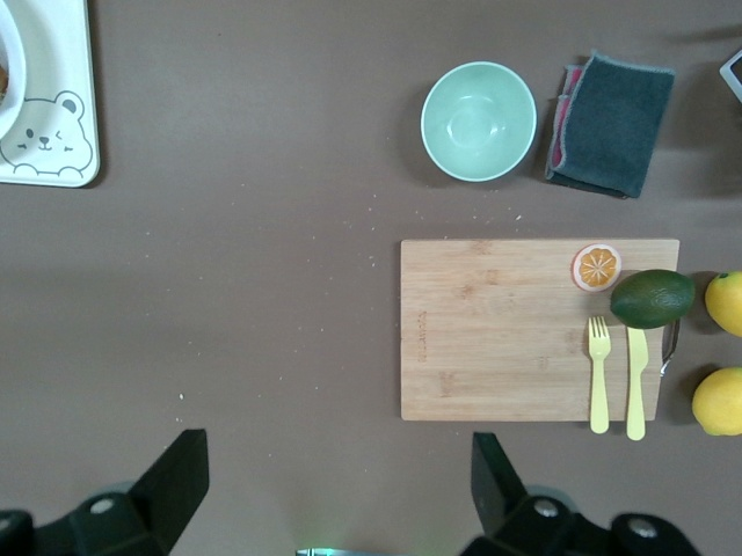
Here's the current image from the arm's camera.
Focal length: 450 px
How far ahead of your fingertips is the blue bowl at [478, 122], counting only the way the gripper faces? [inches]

14.4 in

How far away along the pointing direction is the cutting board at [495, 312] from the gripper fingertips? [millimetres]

386 mm

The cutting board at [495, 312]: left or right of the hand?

right

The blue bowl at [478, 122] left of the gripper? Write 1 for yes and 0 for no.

0

